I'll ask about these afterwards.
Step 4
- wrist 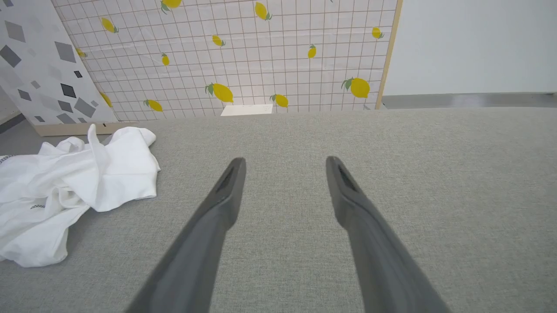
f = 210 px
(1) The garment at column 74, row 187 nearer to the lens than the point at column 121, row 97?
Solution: yes
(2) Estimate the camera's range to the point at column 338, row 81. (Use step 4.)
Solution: ~89.4 cm
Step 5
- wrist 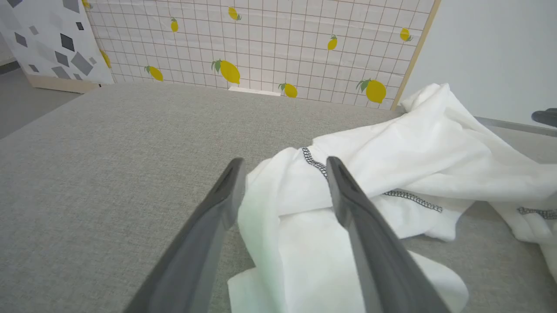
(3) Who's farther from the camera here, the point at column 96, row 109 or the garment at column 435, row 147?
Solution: the point at column 96, row 109
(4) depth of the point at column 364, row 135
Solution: ~25.7 cm
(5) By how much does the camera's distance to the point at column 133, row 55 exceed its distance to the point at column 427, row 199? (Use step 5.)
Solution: ~70.4 cm
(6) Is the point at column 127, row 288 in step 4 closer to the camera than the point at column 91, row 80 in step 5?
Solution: yes
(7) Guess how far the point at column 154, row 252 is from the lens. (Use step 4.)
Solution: ~22.2 cm
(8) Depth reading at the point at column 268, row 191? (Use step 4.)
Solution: ~27.1 cm
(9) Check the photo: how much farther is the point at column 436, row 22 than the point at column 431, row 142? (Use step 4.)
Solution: ~56.3 cm
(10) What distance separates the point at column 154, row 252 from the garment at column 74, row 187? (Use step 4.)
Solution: ~13.6 cm
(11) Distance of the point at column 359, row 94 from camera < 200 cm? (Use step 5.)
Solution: yes
